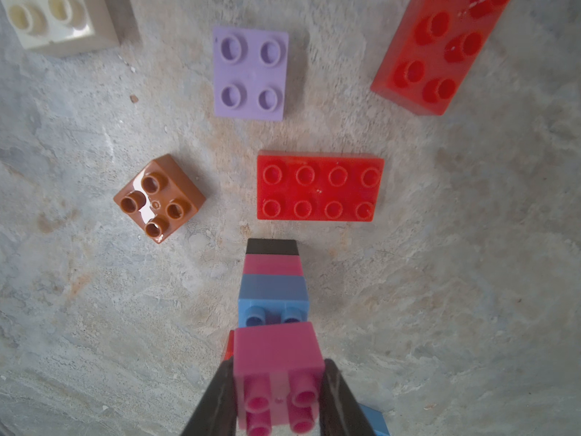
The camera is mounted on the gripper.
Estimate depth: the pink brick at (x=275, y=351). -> 86mm
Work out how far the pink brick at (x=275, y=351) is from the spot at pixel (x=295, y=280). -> 39mm
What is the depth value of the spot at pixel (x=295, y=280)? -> 120mm
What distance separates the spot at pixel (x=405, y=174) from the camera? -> 153mm
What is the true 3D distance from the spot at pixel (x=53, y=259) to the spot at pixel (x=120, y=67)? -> 124mm
